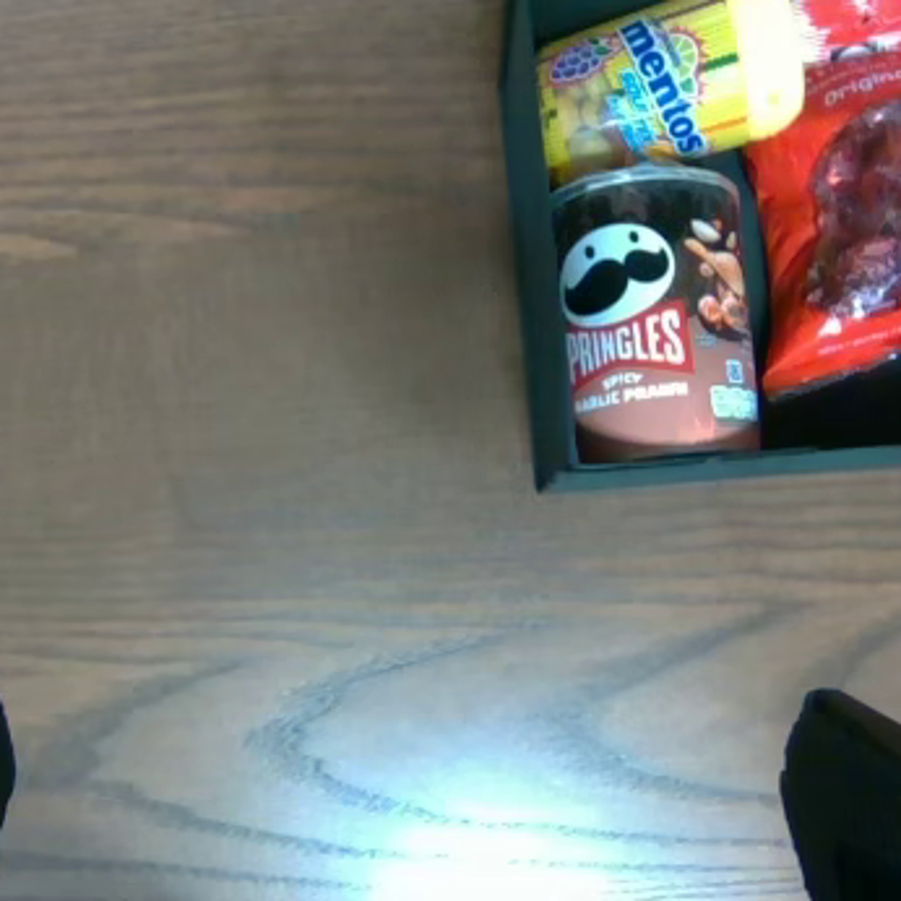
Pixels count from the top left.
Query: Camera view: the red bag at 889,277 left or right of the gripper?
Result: Right.
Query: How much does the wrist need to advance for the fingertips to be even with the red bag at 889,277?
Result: 221 mm.
